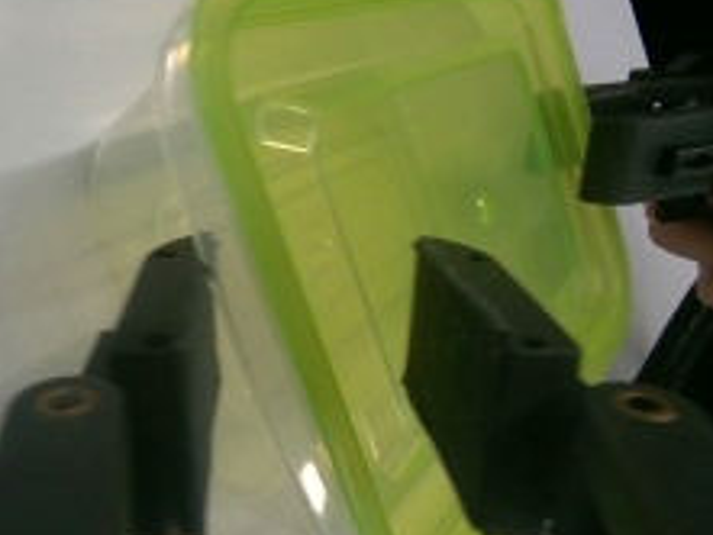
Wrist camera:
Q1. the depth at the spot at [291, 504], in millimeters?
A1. About 158mm.

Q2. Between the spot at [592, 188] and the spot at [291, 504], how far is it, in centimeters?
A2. About 11.9cm.

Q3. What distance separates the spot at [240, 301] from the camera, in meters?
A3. About 0.090m.

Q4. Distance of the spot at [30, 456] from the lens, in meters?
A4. About 0.059m.

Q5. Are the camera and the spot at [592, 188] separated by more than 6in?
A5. Yes.

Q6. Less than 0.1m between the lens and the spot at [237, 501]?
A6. No.

